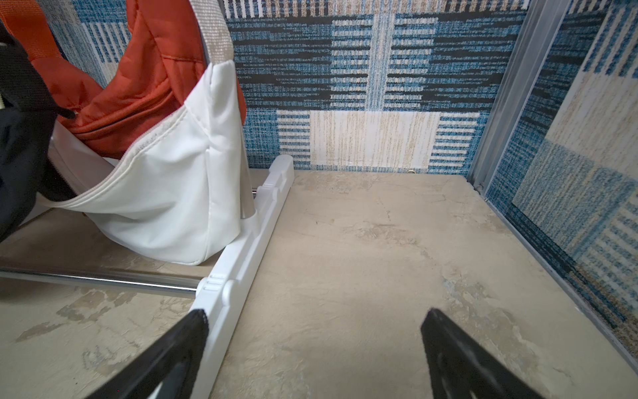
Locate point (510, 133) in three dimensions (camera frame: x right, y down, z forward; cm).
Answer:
(34.7, -10.5, 39.7)

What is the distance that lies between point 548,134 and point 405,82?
0.224 meters

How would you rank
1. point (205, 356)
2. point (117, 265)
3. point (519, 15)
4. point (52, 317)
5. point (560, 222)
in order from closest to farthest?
1. point (205, 356)
2. point (52, 317)
3. point (117, 265)
4. point (560, 222)
5. point (519, 15)

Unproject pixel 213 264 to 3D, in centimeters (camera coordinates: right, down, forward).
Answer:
(-12.6, 7.8, 27.7)

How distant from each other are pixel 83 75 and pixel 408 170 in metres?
0.539

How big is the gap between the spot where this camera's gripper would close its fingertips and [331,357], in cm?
12.7

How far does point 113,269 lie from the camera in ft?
0.894

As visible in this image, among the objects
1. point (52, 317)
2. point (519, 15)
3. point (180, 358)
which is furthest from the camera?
point (519, 15)

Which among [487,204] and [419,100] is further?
[419,100]

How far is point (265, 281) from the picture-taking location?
25.6 cm

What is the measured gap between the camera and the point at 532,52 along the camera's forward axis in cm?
34.5

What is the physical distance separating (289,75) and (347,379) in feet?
1.432

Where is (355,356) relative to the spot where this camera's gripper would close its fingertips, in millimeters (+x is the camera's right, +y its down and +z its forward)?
(34, 78, 99)

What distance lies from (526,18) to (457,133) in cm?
17.4

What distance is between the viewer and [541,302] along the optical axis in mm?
232

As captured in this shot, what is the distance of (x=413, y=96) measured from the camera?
1.369ft

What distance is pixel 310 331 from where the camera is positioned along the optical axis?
212 mm

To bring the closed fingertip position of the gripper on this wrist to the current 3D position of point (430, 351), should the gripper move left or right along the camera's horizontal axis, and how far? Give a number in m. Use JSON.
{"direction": "right", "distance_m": 0.047}

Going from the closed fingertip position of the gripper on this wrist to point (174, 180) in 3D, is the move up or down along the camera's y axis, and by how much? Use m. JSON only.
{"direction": "up", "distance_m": 0.064}

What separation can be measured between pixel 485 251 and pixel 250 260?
0.293 meters

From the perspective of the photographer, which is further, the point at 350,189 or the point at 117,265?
the point at 350,189

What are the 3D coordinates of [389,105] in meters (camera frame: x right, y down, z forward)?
(0.142, -0.165, 0.431)

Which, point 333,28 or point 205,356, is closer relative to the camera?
point 205,356

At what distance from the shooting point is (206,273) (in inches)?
10.54

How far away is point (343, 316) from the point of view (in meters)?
0.223

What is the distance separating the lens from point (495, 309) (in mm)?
227

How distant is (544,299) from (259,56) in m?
0.520
